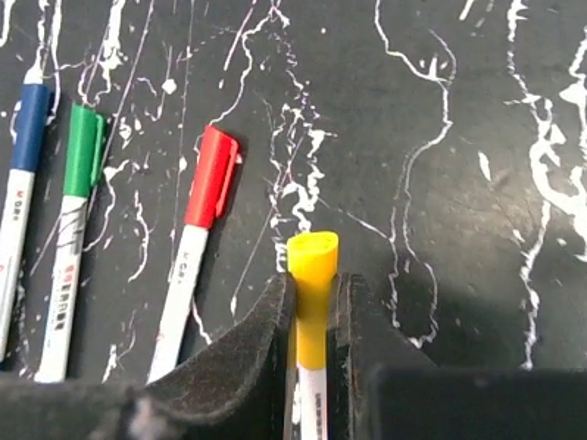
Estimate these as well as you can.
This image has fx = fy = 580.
After an up-down flip of the picture, where would the red cap at 219,149 sit relative to the blue-capped pen at 36,96: left or right?
right
Which way would a fan aimed from the red cap at 219,149 at the blue-capped pen at 36,96 push the air, right or left as seen by the camera?
left
